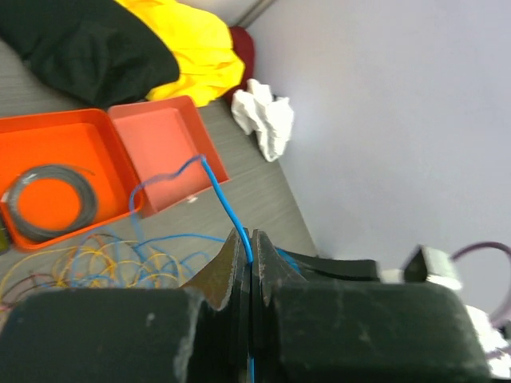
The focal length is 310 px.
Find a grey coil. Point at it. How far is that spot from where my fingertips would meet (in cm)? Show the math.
Where the fingertips would meet: at (249, 231), depth: about 14.9 cm
Grey coil: at (46, 171), depth: about 48.5 cm
Ahead = object depth - fingertip depth = 48.5 - 14.9 = 33.6 cm
Right of the fingertips: about -32.4 cm
Down from the fingertips: about -5.1 cm
Straight-line distance = sqrt(ahead^2 + right^2 + down^2) = sqrt(33.6^2 + (-32.4)^2 + (-5.1)^2) = 47.0 cm
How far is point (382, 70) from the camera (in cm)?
69.0
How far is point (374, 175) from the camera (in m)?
0.775
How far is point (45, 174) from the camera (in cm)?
48.4
